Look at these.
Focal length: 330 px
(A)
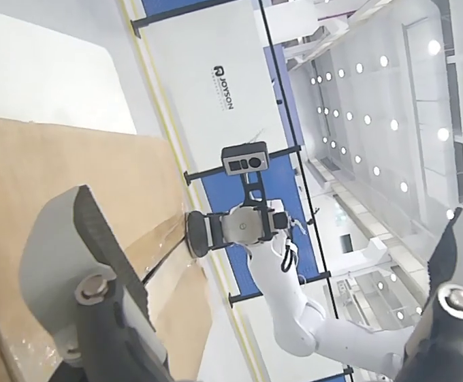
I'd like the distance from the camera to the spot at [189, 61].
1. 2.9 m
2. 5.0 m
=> 1
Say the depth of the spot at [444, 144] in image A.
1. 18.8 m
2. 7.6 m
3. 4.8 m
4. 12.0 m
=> 3
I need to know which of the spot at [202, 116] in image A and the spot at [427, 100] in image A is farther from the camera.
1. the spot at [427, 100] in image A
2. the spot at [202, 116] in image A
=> 1
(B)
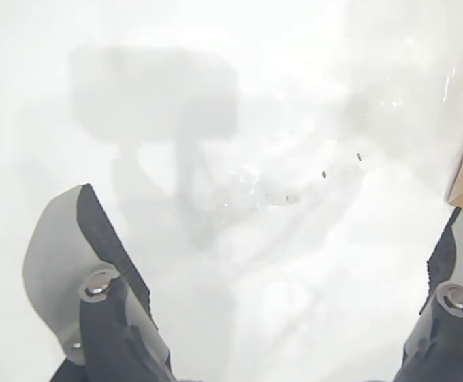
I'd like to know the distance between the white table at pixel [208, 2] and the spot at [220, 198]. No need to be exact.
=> 0.1 m.
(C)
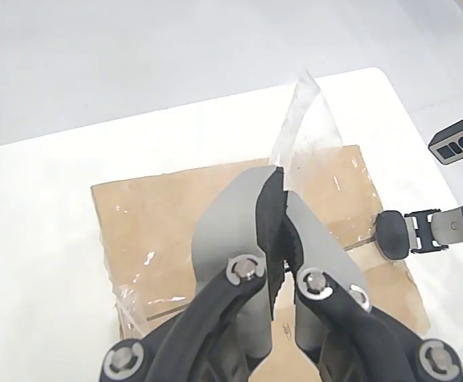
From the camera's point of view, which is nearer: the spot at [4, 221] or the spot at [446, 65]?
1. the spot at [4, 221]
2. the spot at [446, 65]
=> 1
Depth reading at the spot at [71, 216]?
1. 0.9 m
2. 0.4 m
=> 2
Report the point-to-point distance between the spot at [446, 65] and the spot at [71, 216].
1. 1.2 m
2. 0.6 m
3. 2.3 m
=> 3
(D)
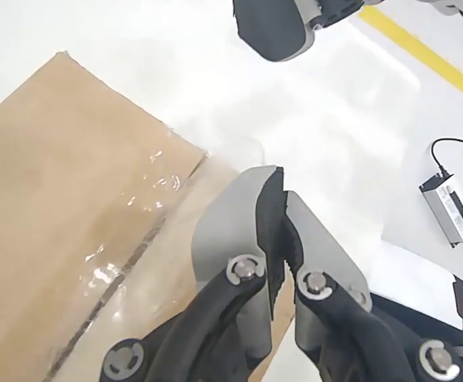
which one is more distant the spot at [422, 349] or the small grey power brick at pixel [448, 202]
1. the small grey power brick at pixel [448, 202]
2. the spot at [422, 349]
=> 1
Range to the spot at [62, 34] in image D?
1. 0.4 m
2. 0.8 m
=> 1
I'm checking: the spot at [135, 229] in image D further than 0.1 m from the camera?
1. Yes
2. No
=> 1
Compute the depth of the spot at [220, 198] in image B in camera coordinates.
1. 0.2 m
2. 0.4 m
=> 1
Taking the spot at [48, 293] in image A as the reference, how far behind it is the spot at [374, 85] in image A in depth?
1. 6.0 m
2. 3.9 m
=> 1
